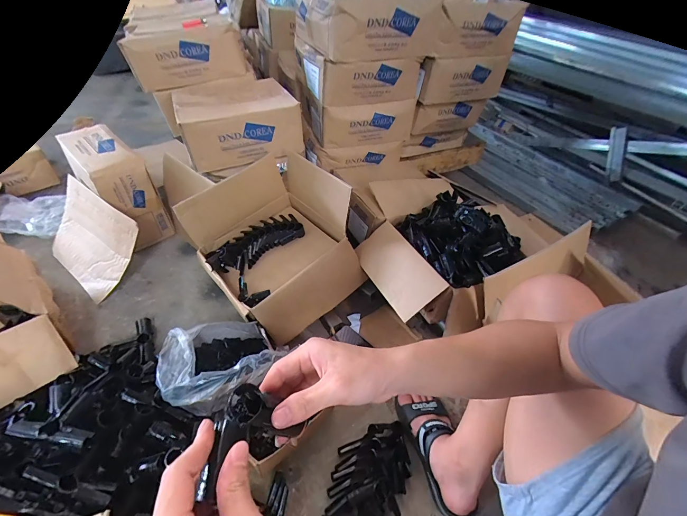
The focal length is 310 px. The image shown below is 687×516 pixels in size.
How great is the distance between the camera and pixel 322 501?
0.583 metres

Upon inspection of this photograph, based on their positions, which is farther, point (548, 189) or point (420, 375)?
point (548, 189)

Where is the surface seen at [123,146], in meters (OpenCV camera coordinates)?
(-0.649, -0.328, 0.917)

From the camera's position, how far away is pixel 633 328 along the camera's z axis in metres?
0.276

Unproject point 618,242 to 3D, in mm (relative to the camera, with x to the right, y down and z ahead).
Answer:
(1067, -61, 1208)

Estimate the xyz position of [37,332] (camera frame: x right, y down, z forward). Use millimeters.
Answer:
(-640, 156, 650)

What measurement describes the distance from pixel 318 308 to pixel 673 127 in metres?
2.077

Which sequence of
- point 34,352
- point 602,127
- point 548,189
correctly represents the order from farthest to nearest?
point 602,127, point 548,189, point 34,352

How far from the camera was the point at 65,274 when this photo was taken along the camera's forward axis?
930 mm

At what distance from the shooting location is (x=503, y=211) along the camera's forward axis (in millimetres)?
1031

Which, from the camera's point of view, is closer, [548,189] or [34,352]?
[34,352]

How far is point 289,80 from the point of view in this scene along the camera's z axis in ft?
4.008

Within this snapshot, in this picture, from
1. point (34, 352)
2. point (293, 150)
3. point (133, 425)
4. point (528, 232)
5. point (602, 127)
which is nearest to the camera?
point (133, 425)

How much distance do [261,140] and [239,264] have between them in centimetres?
36.0

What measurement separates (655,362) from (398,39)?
981 mm

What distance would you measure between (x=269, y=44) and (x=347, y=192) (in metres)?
1.059

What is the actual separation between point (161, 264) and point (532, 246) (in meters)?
1.287

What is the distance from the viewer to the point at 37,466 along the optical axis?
484 mm

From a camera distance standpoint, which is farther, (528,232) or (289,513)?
(528,232)

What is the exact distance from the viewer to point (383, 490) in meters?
0.566

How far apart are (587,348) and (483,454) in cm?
33.2

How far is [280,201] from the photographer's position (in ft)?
3.202

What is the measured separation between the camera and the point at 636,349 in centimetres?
27.0
